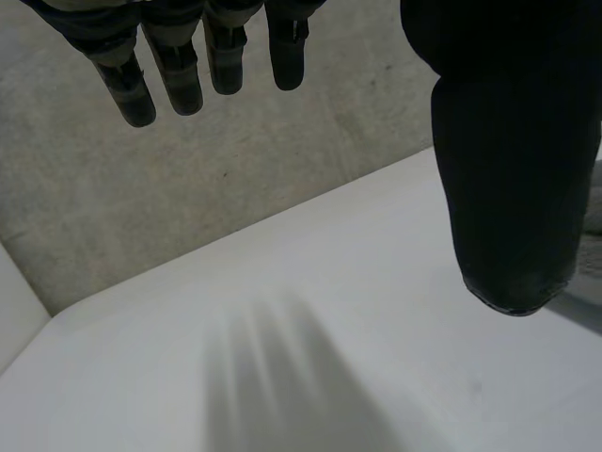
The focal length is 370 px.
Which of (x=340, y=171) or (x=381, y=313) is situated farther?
(x=340, y=171)

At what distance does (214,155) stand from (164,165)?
8.4 centimetres

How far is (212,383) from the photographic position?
0.27 m

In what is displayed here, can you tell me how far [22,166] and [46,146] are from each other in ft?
0.15

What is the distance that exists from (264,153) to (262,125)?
0.157 ft

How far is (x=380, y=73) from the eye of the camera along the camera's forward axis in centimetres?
66.4

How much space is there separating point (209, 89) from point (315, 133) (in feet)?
0.63

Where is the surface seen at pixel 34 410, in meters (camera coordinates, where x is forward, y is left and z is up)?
(0.326, 0.238, -0.161)

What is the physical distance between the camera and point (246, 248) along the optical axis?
0.54 metres

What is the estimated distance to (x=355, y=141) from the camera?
0.68 m

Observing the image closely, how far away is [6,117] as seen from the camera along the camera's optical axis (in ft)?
1.77

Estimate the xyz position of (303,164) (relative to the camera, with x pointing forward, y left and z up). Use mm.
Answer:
(666, -3, 117)

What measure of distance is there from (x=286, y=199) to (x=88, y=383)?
0.42 meters

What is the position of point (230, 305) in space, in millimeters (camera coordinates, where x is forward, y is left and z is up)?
(378, 73, -78)

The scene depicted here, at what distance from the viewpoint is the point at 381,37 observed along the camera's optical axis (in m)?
0.65

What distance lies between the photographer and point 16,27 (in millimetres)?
518

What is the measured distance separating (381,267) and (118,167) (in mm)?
467

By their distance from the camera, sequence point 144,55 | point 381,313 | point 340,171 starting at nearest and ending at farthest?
point 381,313
point 144,55
point 340,171

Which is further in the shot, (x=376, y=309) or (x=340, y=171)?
(x=340, y=171)

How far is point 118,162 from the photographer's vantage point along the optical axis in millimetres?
589

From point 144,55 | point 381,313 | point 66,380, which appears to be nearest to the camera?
point 381,313

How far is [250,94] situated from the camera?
2.024 feet

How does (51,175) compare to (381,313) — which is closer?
(381,313)
